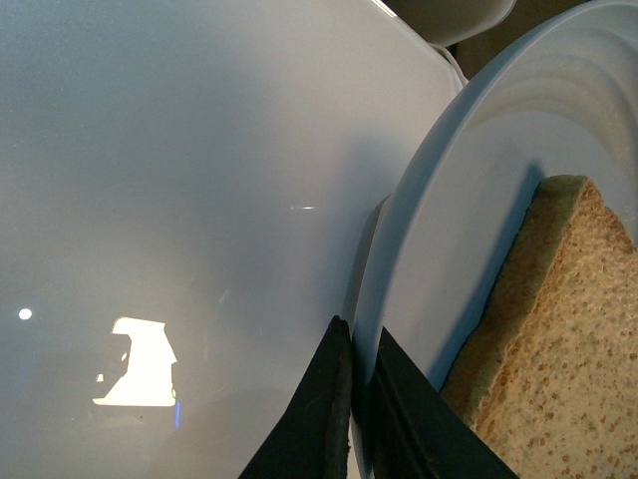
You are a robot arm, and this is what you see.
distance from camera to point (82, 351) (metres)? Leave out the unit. 0.311
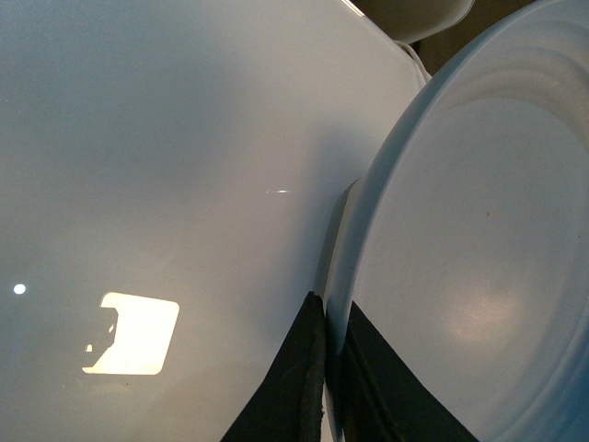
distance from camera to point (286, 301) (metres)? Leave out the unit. 0.446
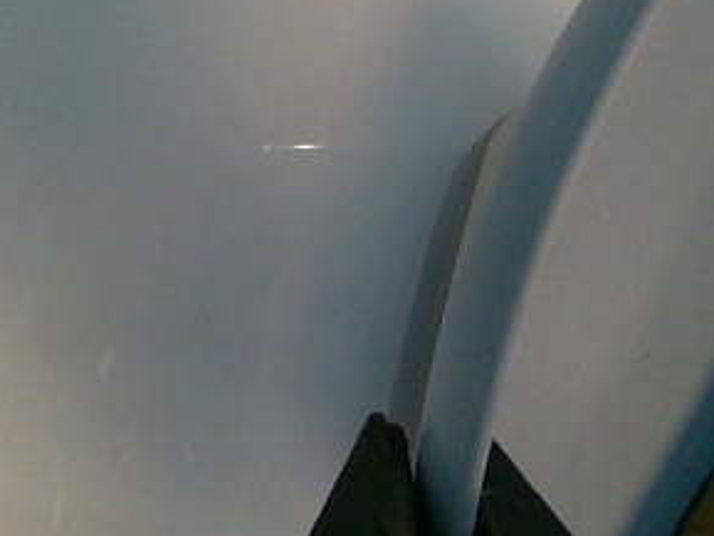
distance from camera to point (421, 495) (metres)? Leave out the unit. 0.087
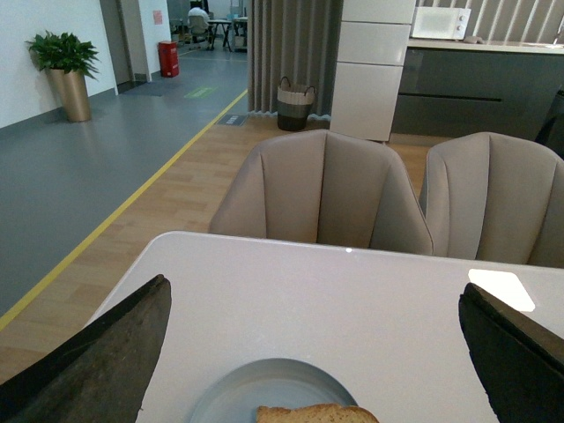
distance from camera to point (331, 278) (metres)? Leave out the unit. 0.635
